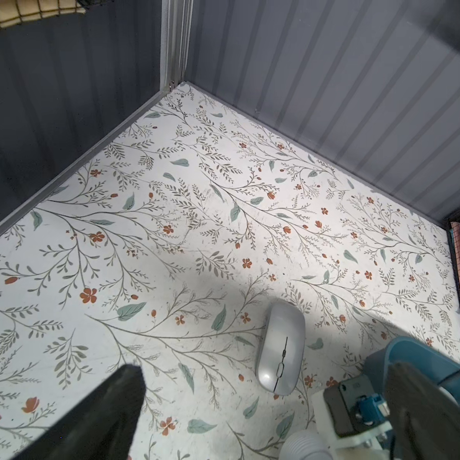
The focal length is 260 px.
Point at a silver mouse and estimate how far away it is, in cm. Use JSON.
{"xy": [283, 342], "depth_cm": 33.4}
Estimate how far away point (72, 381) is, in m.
0.264
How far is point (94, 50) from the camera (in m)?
0.388
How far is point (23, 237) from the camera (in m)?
0.315
